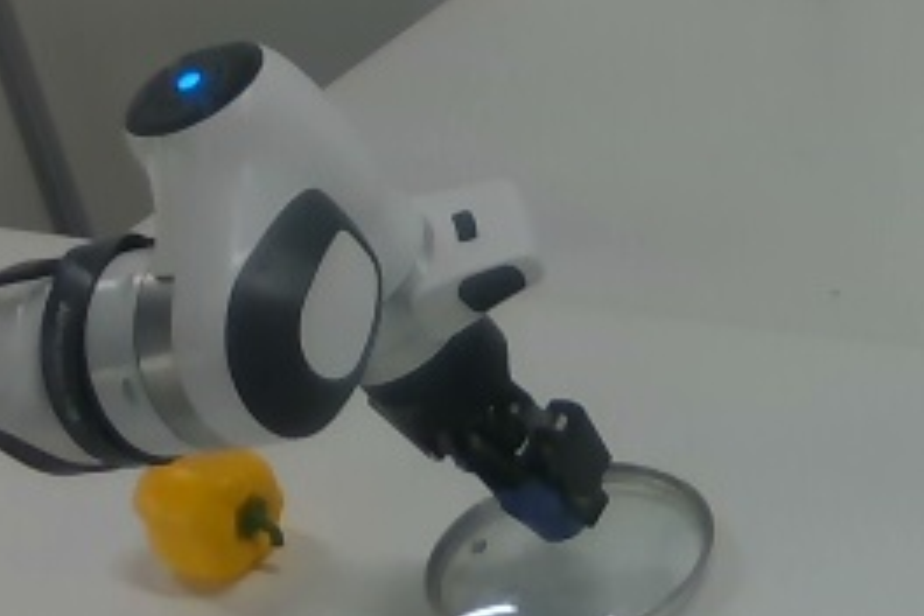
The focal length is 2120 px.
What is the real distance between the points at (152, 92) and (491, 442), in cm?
26.8
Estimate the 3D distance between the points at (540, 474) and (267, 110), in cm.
28.3
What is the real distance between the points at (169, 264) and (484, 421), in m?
0.236
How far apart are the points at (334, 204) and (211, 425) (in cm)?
11.9
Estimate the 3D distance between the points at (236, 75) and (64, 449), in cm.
18.8
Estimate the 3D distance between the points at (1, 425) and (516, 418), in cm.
26.9
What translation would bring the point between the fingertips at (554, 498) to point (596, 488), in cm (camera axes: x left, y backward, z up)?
-2.7, 3.9, 0.7
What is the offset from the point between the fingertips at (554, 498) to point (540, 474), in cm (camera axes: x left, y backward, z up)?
0.1, 6.5, 1.5
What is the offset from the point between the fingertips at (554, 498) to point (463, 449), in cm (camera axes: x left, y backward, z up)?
4.6, 4.1, 2.8
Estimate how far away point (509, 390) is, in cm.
110.7
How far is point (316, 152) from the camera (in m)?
0.963
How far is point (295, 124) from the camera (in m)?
0.953
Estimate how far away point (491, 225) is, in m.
1.045
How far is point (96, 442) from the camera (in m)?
0.956
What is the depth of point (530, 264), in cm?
103.9
